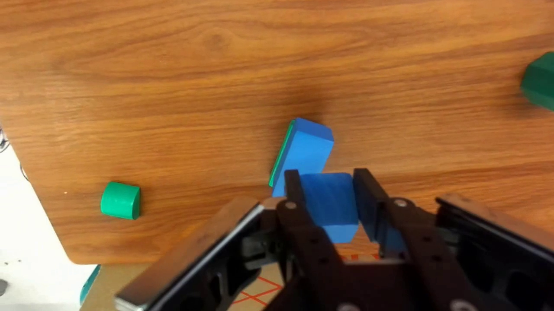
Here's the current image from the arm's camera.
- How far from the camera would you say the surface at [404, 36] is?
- Around 8.9 in
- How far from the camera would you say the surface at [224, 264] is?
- Around 4.1 in
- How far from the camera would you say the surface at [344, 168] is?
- Around 10.9 in
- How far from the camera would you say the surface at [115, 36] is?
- Around 9.6 in
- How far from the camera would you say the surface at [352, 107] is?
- Around 9.9 in
